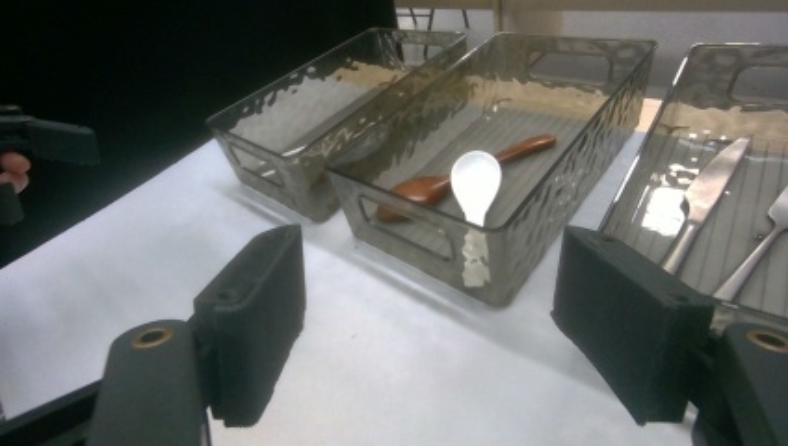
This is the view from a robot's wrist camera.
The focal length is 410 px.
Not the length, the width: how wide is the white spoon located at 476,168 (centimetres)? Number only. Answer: 4.2
